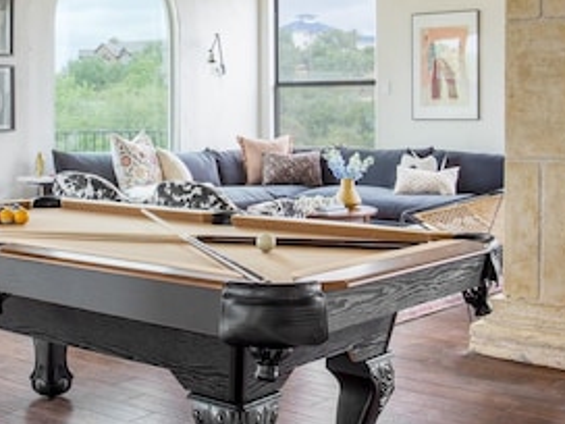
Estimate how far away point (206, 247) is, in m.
2.69
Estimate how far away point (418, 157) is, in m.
7.77
